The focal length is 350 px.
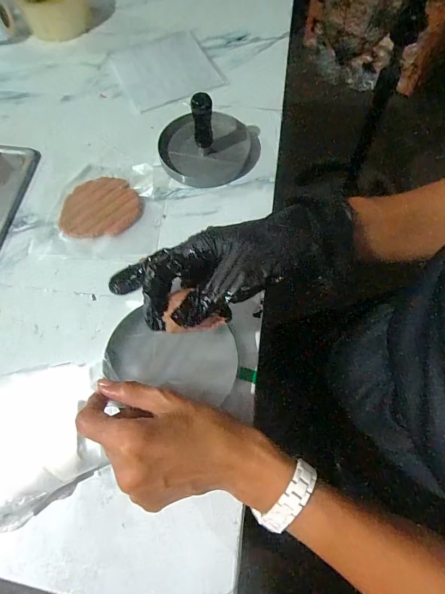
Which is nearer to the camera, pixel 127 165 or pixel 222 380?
pixel 222 380

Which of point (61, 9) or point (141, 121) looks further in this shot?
point (61, 9)

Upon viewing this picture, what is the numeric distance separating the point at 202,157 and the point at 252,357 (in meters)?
0.252

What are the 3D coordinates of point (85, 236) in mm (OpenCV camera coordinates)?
(-147, -65, 372)

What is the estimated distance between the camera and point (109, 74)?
0.478m

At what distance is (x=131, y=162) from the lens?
41.6 centimetres

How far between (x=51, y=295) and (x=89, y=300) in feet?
0.132

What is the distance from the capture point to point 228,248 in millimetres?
239

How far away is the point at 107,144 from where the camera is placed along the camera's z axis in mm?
430

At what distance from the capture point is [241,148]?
0.425m

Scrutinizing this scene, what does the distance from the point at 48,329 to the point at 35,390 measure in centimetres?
6.0

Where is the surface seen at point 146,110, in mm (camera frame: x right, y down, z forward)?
(-101, -247, 459)

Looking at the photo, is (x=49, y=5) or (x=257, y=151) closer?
(x=257, y=151)

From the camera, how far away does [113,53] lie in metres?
0.497

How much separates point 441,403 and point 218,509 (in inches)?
7.97

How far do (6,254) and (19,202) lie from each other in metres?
0.068

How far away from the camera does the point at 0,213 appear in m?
0.391

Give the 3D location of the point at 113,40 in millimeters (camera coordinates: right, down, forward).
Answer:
(-160, -374, 506)

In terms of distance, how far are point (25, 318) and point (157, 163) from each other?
228mm

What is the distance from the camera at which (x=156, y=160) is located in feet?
1.370

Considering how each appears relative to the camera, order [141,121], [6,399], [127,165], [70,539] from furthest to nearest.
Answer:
[141,121] > [127,165] > [6,399] > [70,539]

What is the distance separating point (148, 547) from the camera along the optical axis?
0.866 feet

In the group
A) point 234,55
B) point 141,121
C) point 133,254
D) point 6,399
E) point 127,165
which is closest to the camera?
point 6,399
